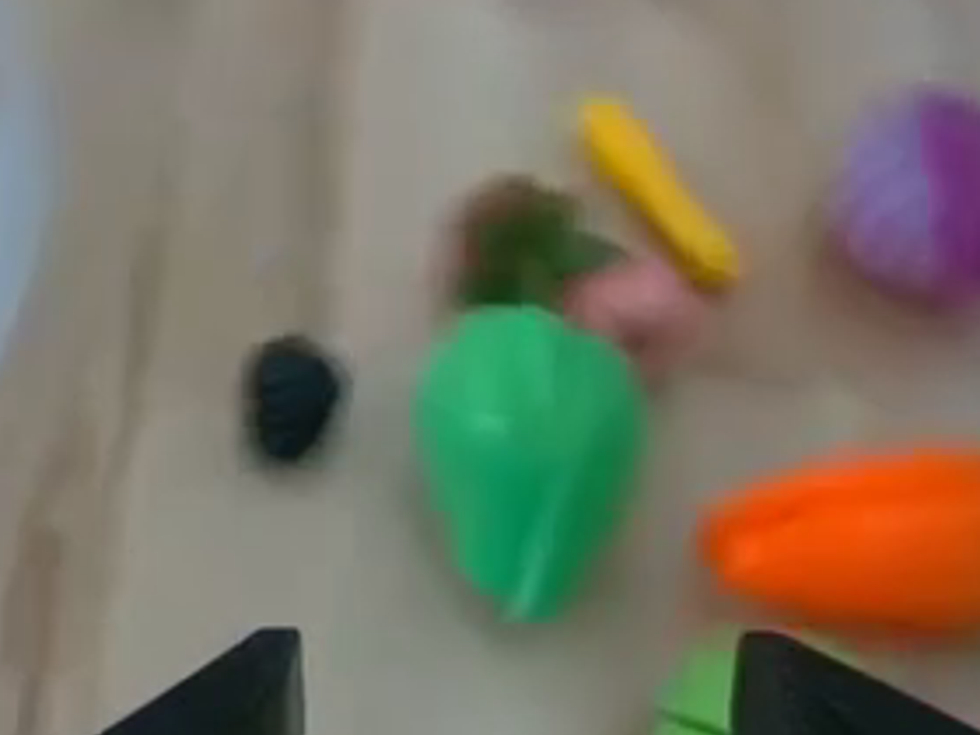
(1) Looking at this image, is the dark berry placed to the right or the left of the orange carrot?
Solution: left
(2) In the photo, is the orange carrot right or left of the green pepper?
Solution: right
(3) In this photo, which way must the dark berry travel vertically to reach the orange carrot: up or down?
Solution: down
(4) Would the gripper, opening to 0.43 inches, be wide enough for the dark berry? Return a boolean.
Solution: false
